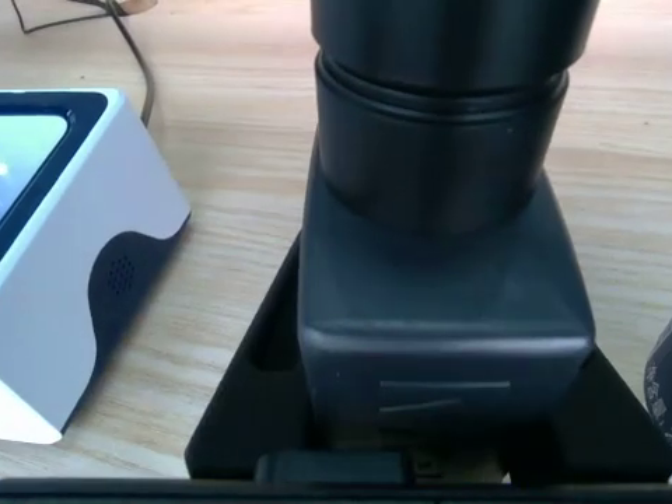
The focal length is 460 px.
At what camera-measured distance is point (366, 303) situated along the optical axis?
0.204 feet

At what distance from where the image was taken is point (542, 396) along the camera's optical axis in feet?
0.216

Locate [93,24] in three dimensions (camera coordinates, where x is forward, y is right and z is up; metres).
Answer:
(0.425, -0.217, 0.205)

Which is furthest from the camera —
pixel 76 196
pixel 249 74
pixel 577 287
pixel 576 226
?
pixel 249 74

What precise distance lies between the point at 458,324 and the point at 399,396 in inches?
0.61

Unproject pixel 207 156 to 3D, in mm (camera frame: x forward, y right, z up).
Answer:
(266, -72, 54)

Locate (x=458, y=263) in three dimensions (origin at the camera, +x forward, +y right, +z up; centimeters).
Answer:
(6.5, 1.8, -0.2)

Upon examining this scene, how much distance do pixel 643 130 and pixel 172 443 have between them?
0.262 metres

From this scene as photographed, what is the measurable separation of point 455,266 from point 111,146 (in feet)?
0.476

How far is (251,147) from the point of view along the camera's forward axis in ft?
0.871

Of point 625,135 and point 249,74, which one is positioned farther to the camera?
point 249,74

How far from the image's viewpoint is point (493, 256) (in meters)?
0.066

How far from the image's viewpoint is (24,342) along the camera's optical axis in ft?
0.447

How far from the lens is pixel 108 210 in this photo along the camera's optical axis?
0.167m

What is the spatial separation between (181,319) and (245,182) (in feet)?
0.278

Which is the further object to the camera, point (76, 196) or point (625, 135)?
point (625, 135)

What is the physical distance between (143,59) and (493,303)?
37.4 cm

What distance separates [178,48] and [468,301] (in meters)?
0.373

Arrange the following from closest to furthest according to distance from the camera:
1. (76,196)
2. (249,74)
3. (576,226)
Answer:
1. (76,196)
2. (576,226)
3. (249,74)

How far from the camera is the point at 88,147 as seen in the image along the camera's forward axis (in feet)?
0.519

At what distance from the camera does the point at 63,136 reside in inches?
6.44

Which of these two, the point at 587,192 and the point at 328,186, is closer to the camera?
the point at 328,186

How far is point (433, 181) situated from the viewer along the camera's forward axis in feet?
0.203
